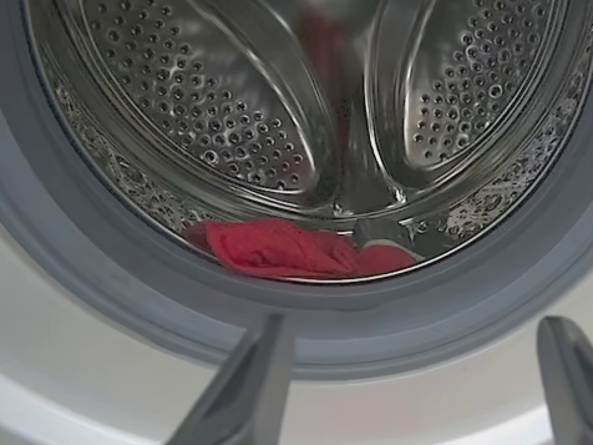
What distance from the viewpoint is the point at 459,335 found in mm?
305

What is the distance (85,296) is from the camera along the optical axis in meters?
0.297

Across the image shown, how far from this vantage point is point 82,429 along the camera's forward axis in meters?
0.331

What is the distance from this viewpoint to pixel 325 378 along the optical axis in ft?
1.066

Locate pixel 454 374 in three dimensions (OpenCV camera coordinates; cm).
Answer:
(8.5, 8.3, 32.2)

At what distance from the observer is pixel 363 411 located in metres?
0.335

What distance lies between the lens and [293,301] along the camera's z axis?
34.6 cm

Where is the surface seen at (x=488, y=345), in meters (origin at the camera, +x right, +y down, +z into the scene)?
(0.102, 0.066, 0.311)

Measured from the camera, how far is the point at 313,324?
329mm

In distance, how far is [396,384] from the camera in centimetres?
32.6

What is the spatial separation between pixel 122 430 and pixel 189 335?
2.74 inches

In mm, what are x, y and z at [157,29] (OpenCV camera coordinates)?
(-118, -170, 576)

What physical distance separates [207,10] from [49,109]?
0.310 m

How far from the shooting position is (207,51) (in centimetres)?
58.6

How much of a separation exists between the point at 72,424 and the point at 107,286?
0.083m
